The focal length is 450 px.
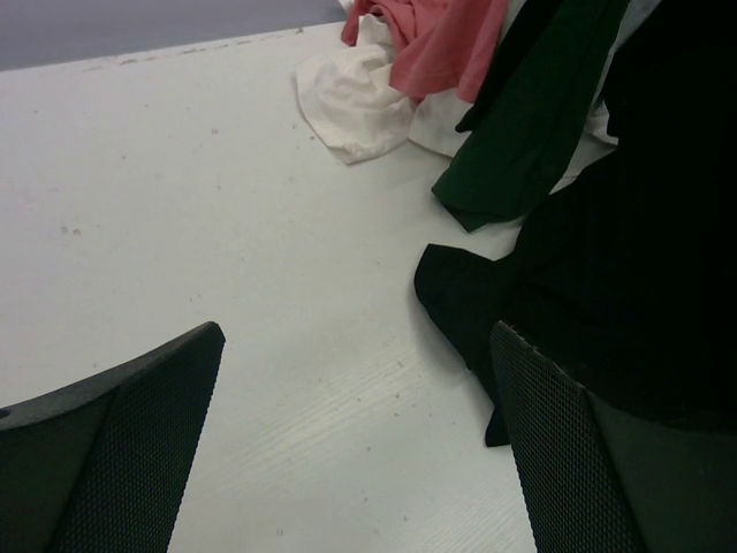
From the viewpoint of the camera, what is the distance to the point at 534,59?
0.38 meters

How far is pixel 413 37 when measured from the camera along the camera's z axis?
1.890ft

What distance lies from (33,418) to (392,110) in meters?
0.54

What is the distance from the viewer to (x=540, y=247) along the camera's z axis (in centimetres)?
46.7

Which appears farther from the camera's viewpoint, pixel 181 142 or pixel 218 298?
pixel 181 142

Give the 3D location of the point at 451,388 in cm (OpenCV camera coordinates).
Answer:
(6.7, 9.6, 39.7)

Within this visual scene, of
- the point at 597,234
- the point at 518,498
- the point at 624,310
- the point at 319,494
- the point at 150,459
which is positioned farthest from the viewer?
the point at 597,234

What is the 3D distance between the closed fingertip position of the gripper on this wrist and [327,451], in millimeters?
230

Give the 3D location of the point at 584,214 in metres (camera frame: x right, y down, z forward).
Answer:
(0.225, -0.070, 0.483)

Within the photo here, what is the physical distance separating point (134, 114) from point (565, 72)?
1.460 feet

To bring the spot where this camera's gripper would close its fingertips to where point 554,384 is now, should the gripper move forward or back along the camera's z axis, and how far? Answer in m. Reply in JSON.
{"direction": "back", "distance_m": 0.055}

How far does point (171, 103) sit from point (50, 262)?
0.761 ft

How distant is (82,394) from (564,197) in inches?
19.72

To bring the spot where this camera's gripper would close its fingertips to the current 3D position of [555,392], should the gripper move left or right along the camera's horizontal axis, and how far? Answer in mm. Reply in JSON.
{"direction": "right", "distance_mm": 46}

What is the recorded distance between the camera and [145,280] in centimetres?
39.3

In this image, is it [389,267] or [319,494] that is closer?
[319,494]

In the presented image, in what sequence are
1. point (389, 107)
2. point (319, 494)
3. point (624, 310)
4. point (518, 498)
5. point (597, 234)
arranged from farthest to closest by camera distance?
1. point (389, 107)
2. point (597, 234)
3. point (624, 310)
4. point (518, 498)
5. point (319, 494)

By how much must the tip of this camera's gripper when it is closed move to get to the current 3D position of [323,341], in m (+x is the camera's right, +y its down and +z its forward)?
(-0.038, 0.030, 0.248)

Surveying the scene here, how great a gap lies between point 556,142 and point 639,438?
1.404 ft

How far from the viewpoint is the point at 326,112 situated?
0.53 meters

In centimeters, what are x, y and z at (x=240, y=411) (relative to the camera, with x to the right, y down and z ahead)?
(-10.7, 10.3, 35.1)

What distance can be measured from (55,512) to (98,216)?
0.41m

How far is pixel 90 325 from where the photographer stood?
363mm

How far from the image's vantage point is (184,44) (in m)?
0.57

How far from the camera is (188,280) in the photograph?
1.316 feet

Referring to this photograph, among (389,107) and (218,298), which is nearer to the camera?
(218,298)

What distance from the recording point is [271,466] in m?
0.34
